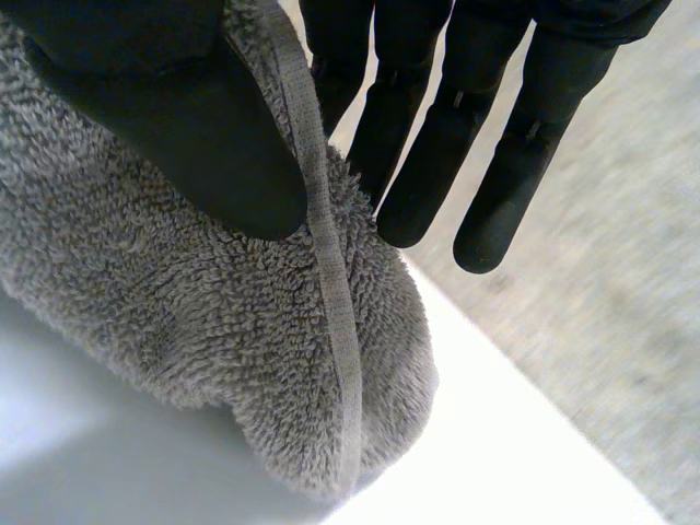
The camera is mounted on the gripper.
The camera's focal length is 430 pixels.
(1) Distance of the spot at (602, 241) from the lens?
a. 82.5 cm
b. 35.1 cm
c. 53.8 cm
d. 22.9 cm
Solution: c
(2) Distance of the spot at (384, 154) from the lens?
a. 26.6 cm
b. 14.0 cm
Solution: b
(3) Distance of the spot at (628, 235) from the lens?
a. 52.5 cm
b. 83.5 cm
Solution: a
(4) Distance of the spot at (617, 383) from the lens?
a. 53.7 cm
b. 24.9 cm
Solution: a
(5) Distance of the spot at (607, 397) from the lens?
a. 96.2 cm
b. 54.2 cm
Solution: b
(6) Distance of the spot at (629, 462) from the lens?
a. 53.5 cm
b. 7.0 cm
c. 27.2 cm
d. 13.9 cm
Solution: a
